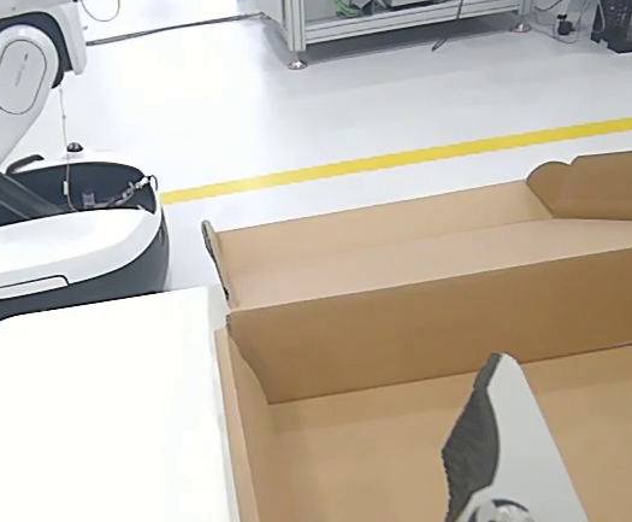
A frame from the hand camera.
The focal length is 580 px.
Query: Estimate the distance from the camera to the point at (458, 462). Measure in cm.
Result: About 11.5 centimeters.
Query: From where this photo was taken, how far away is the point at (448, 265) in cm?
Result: About 38.4 centimeters.
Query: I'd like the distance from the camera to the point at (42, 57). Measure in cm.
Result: About 114.6 centimeters.
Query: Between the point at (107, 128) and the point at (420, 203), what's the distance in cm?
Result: About 231.8 centimeters.
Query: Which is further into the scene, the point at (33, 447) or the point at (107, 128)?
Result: The point at (107, 128).
